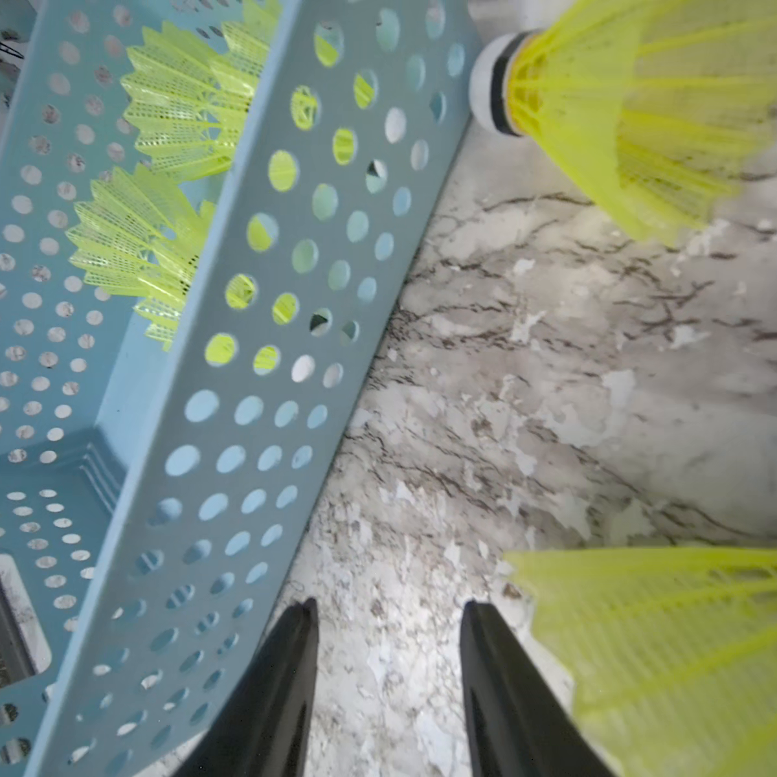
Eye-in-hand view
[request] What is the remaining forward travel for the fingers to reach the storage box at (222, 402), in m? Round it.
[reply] 0.04
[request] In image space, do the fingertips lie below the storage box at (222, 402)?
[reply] yes
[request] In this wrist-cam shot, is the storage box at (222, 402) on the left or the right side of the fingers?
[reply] left
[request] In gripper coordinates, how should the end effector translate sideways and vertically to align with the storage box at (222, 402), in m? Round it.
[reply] left by 0.04; up by 0.03
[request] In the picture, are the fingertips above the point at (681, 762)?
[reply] yes
